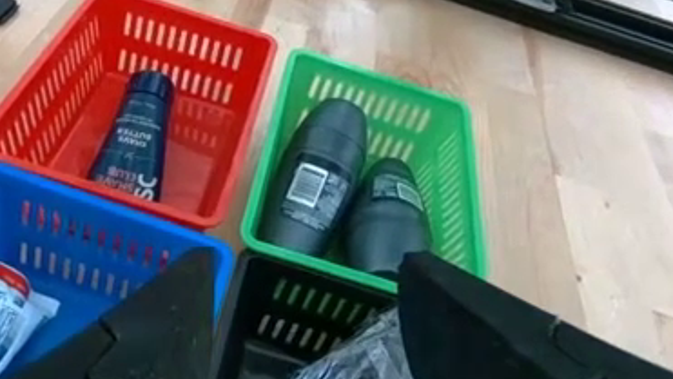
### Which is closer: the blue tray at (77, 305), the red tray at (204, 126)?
The blue tray

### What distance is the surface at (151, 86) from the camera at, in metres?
0.324 m

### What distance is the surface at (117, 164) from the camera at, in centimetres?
29.6 cm

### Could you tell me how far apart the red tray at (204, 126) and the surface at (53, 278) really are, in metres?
0.141 m

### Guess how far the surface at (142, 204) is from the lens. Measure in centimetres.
23.9 cm

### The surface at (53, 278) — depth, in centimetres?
25.8 cm

